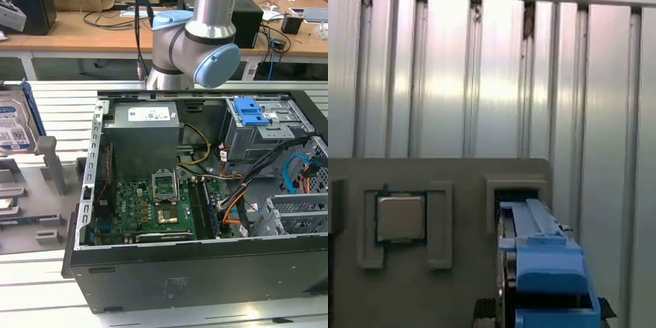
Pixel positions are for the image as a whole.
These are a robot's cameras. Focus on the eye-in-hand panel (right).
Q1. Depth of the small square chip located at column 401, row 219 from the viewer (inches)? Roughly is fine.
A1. About 13 in.

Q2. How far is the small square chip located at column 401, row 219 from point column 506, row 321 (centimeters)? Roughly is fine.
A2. About 21 cm.

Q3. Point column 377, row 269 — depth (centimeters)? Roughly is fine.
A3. About 34 cm.

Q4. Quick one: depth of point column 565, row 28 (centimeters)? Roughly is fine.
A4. About 34 cm.

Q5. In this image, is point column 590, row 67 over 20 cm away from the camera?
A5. Yes.

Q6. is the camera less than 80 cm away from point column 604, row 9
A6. Yes.

